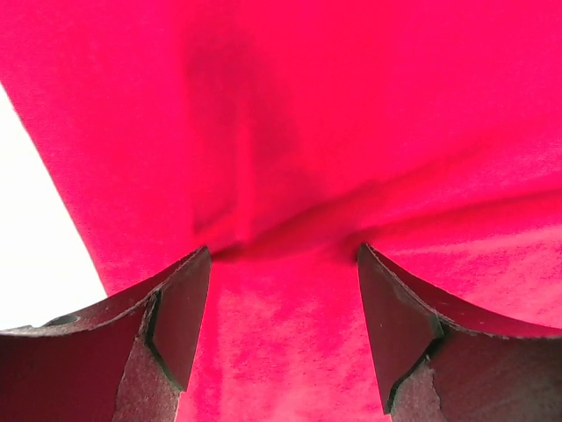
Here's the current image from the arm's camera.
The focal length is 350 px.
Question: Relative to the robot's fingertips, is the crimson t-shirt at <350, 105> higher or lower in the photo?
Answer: higher

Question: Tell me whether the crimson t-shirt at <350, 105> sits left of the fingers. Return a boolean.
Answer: false

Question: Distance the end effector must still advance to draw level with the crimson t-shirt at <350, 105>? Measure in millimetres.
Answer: roughly 27 mm

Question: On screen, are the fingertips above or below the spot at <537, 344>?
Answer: above

